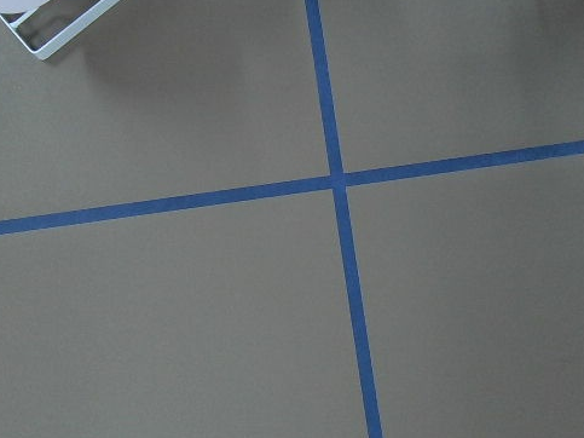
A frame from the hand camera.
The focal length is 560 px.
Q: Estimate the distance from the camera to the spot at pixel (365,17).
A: 16.7 in
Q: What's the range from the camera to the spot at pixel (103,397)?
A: 15.9 in
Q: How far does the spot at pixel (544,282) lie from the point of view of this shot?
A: 16.3 in
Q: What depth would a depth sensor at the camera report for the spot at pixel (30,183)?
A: 16.3 in
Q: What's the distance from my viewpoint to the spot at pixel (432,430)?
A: 16.0 in
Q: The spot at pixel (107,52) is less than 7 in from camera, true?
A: No
